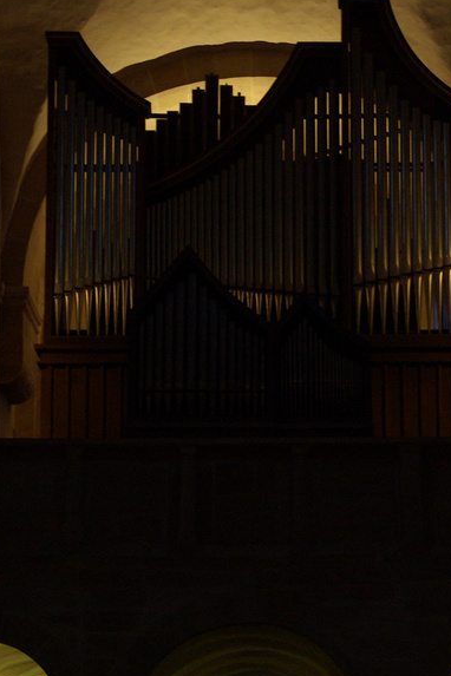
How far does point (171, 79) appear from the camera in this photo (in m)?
22.2

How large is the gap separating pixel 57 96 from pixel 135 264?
7.77ft

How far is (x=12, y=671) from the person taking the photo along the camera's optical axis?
17.9 meters

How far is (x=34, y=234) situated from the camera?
22.0 metres

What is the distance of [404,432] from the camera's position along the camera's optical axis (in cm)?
1665

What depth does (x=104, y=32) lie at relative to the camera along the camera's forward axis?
20.6m

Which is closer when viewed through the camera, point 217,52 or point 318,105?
point 318,105

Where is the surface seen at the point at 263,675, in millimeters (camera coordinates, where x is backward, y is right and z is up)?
(-20909, 526, -4632)

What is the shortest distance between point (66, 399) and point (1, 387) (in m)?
2.84

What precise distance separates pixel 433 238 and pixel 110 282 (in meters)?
3.66

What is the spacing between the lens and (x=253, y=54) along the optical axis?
2227 centimetres

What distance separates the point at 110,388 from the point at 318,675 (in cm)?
450

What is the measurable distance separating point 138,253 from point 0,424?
374 cm

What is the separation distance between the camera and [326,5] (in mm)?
20849

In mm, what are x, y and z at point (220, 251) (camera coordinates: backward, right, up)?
(-17172, -59, 968)

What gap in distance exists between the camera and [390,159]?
682 inches

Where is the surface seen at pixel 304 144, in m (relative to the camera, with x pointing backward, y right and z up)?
(-17.55, 0.90, 2.22)

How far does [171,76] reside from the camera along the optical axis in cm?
2219

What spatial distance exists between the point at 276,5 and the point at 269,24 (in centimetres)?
56

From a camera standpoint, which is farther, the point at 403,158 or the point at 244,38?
the point at 244,38
